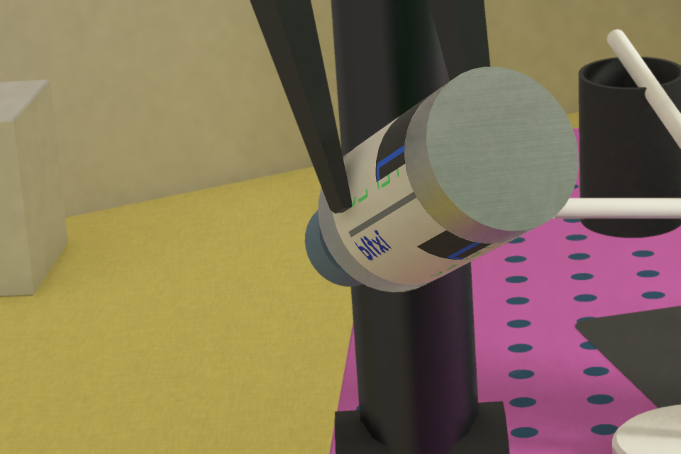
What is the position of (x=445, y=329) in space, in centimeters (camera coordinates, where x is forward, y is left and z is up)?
(100.8, -5.2, -5.1)

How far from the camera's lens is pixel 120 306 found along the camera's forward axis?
4225 mm

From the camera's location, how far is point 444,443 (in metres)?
1.023

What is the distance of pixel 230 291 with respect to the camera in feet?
14.008

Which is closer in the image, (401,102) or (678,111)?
(401,102)

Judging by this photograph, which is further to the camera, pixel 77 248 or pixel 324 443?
pixel 77 248

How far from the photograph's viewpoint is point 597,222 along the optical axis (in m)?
1.402

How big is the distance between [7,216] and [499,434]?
334.9 cm

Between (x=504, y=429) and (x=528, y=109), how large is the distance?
46.0cm

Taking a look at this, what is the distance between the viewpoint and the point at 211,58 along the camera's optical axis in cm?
498.8

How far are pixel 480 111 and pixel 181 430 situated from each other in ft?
9.868

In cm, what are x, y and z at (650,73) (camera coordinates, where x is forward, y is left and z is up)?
(136.7, -21.0, 10.4)

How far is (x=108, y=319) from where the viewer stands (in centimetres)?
415.2

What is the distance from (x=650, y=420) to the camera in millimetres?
1371

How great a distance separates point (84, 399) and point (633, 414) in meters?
2.417

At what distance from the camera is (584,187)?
140.5 cm

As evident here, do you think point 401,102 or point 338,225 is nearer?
point 338,225

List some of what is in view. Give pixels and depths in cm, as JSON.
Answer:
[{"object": "mug", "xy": [627, 144], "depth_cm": 136.9}]
